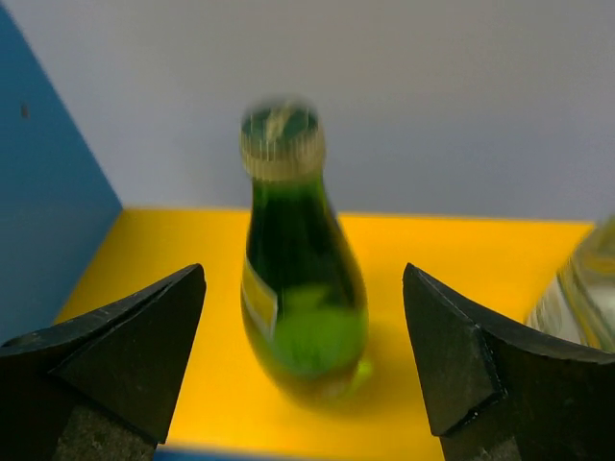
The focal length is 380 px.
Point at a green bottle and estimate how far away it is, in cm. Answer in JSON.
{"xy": [304, 302], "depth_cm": 15.1}
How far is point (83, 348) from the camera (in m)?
0.07
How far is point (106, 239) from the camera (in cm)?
34.2
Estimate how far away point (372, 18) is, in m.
0.32
